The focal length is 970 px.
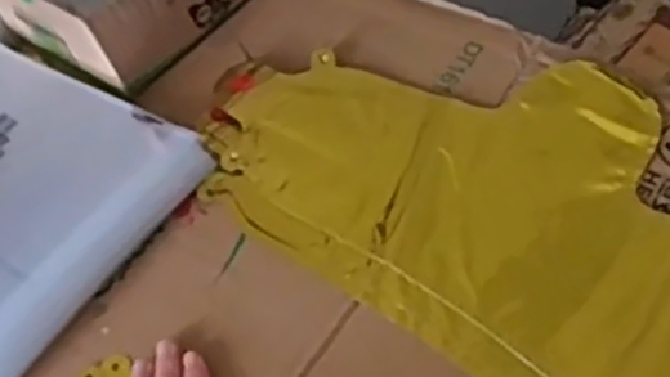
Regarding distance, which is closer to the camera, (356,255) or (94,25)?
(356,255)

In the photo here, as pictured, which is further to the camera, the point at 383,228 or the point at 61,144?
the point at 61,144

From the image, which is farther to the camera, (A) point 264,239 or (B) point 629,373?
(A) point 264,239

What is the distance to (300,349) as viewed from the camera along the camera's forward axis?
0.55m

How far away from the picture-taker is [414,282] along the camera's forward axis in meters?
0.55

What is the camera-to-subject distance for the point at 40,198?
24.73 inches

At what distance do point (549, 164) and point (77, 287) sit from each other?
287mm

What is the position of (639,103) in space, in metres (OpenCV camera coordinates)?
(0.193, -0.055, 0.602)

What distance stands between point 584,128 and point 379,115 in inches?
5.09

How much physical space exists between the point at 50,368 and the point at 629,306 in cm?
32.4

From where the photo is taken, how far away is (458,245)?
0.56 metres

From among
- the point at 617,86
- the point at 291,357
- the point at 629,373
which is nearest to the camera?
the point at 629,373

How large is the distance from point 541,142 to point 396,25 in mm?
146

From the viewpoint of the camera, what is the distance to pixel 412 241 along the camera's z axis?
1.853ft

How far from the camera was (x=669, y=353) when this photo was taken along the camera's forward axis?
0.50 metres

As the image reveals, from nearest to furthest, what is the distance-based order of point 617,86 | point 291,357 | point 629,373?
point 629,373 < point 291,357 < point 617,86

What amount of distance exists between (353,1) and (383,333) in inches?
10.24

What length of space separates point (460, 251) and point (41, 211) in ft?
0.84

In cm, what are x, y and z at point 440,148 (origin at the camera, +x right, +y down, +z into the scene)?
(6.5, -2.5, 59.8)

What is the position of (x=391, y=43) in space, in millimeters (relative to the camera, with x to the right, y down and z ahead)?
(39, -99, 666)

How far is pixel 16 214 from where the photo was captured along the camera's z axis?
24.52 inches

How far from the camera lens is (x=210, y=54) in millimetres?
695

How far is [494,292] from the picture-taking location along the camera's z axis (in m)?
0.54
